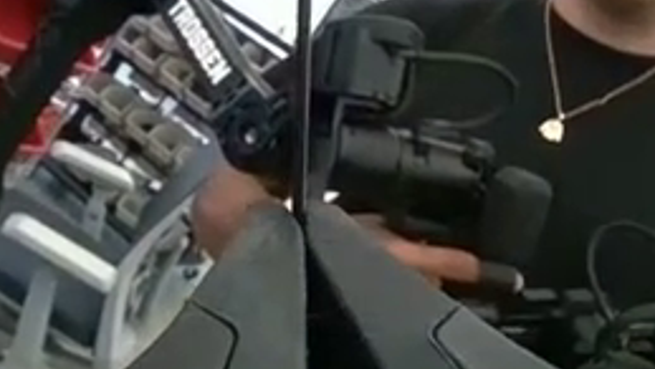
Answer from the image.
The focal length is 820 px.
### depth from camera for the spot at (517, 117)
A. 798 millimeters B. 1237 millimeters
A.

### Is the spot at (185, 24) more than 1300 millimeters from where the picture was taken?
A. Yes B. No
B.

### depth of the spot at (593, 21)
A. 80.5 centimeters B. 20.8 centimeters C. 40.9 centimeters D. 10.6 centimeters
A.

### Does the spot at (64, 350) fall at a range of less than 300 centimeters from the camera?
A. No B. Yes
B.

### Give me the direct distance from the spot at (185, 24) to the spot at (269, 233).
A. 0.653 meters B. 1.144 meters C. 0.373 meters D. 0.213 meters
A.

